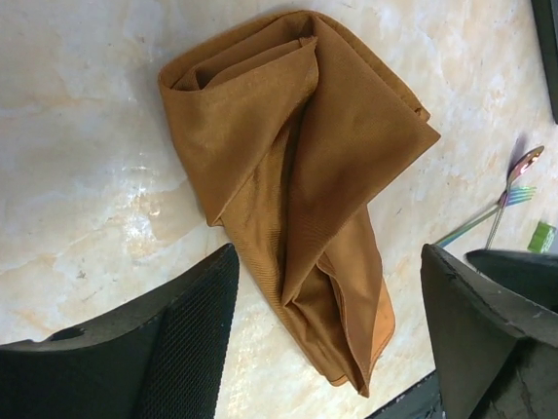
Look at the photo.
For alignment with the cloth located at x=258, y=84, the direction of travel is left.
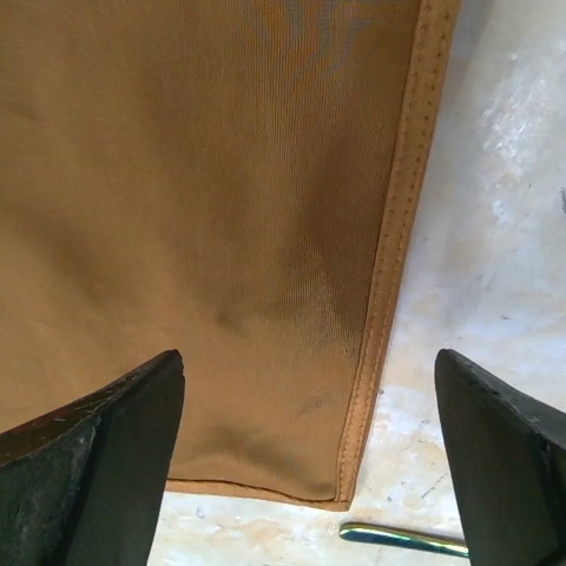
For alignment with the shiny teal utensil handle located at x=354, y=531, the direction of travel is right.
